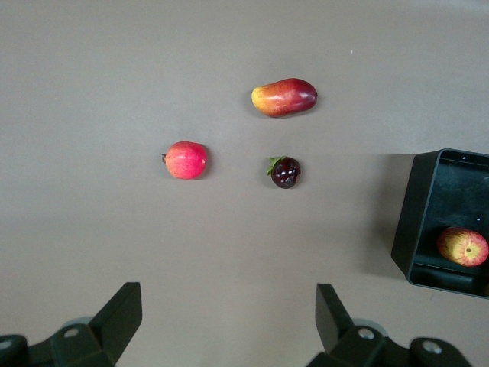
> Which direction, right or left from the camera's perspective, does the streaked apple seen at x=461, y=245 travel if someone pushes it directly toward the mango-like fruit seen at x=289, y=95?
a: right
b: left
b
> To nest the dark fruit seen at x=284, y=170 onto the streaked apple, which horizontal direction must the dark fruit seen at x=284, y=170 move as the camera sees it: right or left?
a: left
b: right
b
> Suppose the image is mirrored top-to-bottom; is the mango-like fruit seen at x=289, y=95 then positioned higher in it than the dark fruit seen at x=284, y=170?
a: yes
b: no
b
